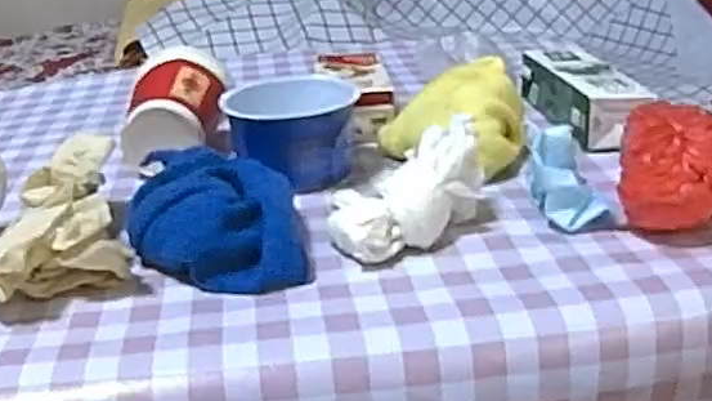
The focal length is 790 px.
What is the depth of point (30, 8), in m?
2.291
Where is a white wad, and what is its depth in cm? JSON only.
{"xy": [411, 204], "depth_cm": 37.1}
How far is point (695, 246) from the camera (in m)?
0.373
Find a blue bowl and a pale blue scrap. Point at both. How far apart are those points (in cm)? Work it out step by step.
Blue bowl: at (292, 130), depth ~ 42.6 cm
Pale blue scrap: at (565, 182), depth ~ 38.8 cm
Offset in the image plane ~ 14.5 cm
Depth offset = 42.6 - 38.8 = 3.8 cm
Total distance = sqrt(offset in the image plane**2 + depth offset**2) = sqrt(14.5**2 + 3.8**2) = 15.0 cm
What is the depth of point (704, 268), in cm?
35.2
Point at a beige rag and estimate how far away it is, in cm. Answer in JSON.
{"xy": [54, 240], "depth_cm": 35.6}
